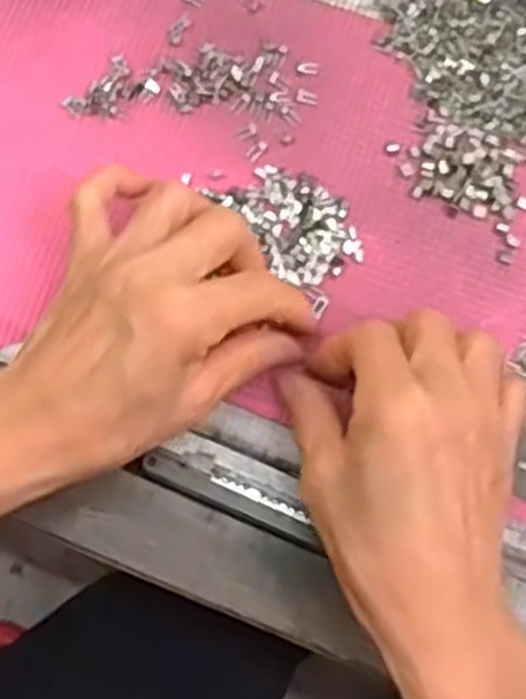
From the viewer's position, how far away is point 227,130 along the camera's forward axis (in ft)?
1.394

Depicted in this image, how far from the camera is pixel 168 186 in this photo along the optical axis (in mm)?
363

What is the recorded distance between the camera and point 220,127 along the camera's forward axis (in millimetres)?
425

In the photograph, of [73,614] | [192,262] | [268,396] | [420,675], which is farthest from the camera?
[73,614]

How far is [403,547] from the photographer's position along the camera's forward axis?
1.041 ft

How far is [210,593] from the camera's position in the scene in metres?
0.389

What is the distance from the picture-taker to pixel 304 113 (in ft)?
1.416

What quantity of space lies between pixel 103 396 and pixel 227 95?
174 millimetres

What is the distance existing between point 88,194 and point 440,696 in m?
0.222

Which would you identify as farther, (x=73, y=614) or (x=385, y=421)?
(x=73, y=614)

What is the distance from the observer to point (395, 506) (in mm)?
319

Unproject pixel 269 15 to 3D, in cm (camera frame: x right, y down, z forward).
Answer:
(0.3, -16.5, 44.2)

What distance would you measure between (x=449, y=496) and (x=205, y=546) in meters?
0.119

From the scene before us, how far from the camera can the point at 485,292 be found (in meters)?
0.419

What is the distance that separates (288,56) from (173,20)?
0.193 feet

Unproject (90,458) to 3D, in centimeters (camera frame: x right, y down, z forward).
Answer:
(-6.3, 3.9, 33.5)

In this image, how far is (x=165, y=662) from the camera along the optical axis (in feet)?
1.977

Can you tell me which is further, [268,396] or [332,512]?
[268,396]

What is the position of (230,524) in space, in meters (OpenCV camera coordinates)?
(-0.014, 0.074, 0.396)

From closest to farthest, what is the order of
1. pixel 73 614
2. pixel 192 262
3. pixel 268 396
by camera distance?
pixel 192 262 → pixel 268 396 → pixel 73 614

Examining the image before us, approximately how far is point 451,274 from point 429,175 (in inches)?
1.88

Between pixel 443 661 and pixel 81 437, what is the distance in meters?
0.145

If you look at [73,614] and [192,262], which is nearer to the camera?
[192,262]
